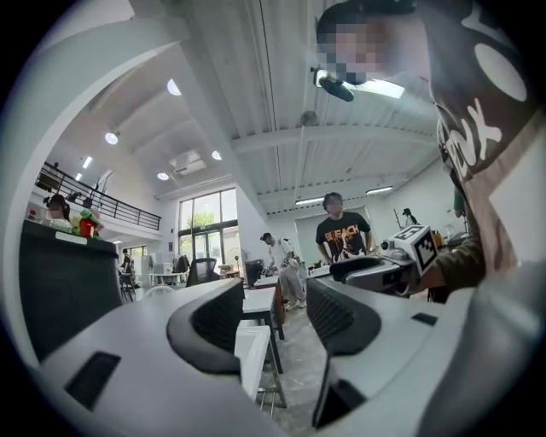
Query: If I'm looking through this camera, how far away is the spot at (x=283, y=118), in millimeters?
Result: 1514 millimeters from the camera.
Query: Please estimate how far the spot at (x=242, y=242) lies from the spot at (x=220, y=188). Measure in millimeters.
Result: 2848 millimeters
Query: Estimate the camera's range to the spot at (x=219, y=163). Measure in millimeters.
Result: About 5605 millimeters from the camera.
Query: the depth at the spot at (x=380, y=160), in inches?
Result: Close to 106.7 inches.
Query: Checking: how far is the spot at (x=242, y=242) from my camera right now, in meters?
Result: 5.143 meters.
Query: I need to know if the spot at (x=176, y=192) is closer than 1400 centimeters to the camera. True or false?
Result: True.
